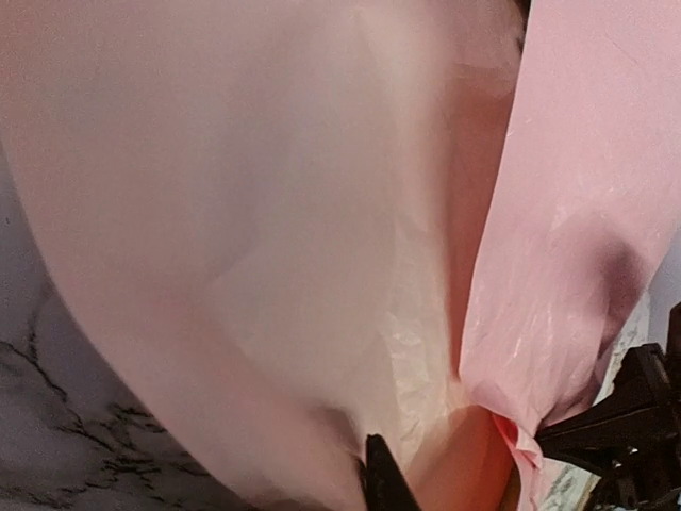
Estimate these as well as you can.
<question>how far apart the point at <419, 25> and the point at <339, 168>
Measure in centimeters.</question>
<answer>About 7.5 centimeters</answer>
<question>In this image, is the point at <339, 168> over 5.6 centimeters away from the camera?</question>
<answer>Yep</answer>
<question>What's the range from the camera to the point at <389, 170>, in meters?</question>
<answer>About 0.115 meters</answer>
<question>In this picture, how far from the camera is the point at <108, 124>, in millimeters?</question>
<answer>About 69 millimeters</answer>
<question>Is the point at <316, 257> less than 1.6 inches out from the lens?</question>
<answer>Nope</answer>
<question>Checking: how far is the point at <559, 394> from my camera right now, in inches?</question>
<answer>About 7.2 inches</answer>
